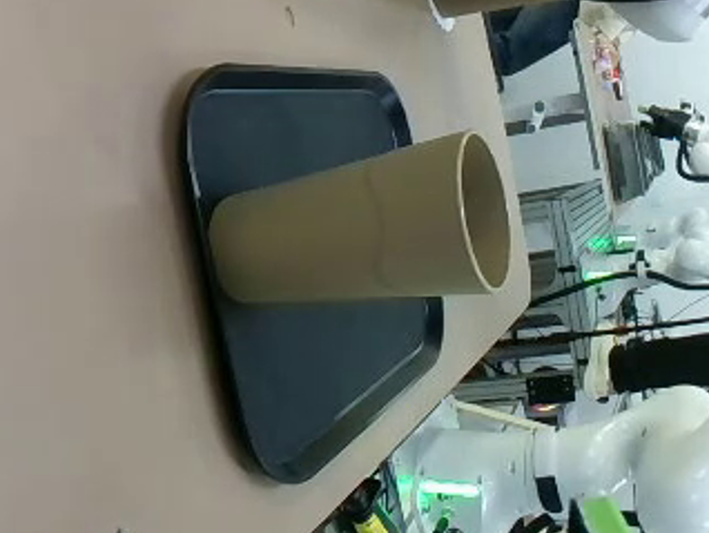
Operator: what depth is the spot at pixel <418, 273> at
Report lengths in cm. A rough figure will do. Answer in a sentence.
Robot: The range from the camera to the spot at pixel <418, 273> is 40 cm.
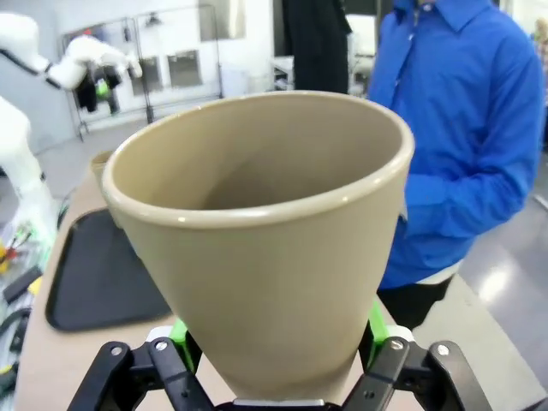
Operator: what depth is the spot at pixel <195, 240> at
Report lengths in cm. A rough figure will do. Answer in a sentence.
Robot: The range from the camera to the spot at pixel <195, 240> is 6 cm.
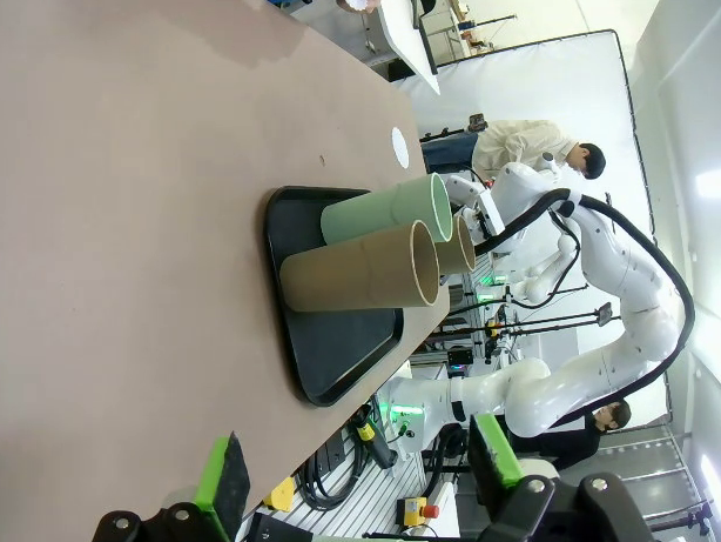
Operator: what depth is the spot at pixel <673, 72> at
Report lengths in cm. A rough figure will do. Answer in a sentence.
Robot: The range from the camera to the spot at pixel <673, 72> is 256 cm.
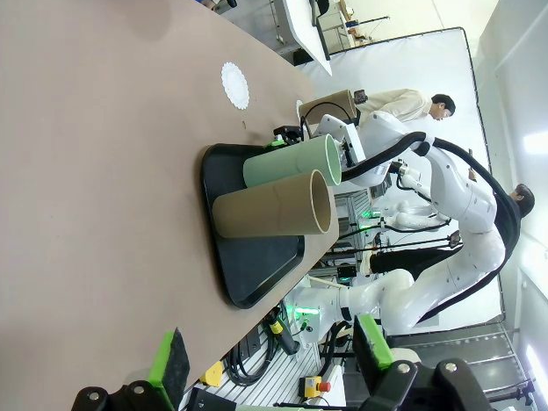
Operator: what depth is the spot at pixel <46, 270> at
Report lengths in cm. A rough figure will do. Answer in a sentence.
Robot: The range from the camera to the spot at pixel <46, 270> is 22 cm.
